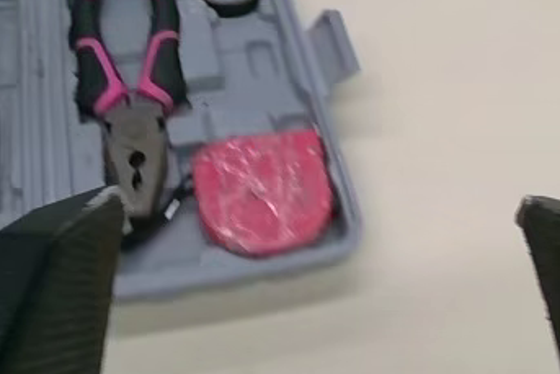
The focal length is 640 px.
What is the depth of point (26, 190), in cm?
26.3
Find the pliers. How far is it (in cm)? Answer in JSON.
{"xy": [134, 116], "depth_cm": 29.0}
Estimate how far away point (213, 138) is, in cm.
28.9
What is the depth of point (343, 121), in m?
0.31
